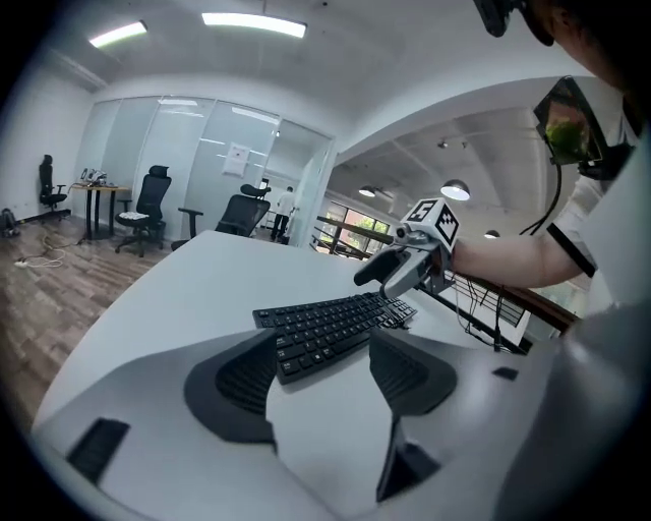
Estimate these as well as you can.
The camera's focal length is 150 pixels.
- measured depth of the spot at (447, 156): 258.2cm.
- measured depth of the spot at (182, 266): 29.5cm.
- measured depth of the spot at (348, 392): 16.3cm.
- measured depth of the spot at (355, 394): 16.2cm.
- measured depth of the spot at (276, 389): 14.2cm.
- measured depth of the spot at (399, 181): 478.4cm.
